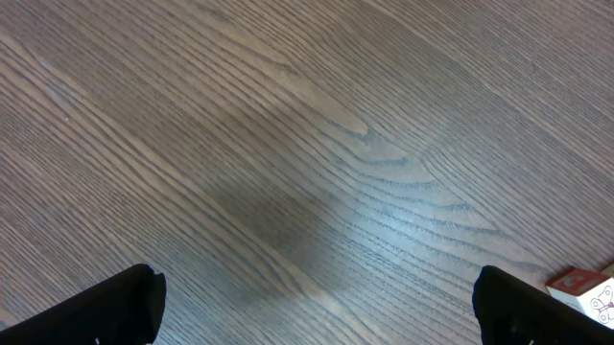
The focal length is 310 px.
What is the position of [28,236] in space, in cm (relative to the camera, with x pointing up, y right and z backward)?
(-4.9, -21.5, -23.6)

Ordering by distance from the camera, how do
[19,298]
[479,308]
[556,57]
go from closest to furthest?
[479,308]
[19,298]
[556,57]

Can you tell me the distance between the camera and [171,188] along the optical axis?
24.3 centimetres

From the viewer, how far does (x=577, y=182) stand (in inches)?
10.05

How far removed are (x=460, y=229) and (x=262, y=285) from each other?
162 millimetres

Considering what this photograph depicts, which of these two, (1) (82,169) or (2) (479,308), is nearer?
(2) (479,308)

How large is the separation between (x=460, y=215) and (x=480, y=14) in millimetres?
173

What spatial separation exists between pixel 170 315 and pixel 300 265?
4.16 inches

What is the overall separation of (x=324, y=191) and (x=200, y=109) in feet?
0.390

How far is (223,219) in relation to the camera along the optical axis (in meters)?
0.243

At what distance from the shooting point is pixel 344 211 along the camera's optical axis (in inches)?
9.72

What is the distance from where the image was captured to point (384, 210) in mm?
248

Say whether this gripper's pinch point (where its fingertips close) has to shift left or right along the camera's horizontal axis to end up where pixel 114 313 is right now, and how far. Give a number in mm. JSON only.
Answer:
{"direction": "left", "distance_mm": 50}

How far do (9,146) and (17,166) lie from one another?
0.69 inches

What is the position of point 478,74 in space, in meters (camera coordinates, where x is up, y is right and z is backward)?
(0.083, 0.143, -0.260)

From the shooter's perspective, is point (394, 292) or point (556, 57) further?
point (556, 57)

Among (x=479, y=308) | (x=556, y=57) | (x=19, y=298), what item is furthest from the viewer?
(x=556, y=57)

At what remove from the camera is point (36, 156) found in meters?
0.242

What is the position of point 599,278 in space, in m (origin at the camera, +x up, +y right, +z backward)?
(-0.077, 0.212, -0.225)

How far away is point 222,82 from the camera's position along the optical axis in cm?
25.3

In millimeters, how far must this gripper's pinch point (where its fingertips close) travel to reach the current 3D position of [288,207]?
151

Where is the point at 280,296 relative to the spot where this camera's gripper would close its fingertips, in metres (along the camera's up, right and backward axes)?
(-0.062, -0.021, -0.144)

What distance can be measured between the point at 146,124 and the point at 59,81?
0.260ft

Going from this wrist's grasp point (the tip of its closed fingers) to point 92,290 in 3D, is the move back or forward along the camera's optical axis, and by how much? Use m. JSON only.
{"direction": "back", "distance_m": 0.018}

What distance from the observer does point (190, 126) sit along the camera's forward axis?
24.9cm

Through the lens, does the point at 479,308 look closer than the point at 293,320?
Yes

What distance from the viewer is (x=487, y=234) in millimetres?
249
